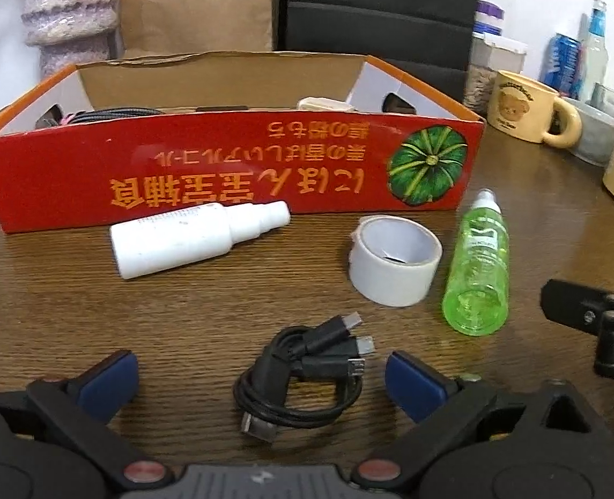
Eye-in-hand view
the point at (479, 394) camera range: 3 inches
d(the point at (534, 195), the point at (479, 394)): 12 inches
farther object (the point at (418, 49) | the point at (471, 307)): the point at (418, 49)
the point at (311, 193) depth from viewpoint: 10 inches
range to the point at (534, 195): 13 inches
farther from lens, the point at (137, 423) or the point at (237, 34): the point at (237, 34)
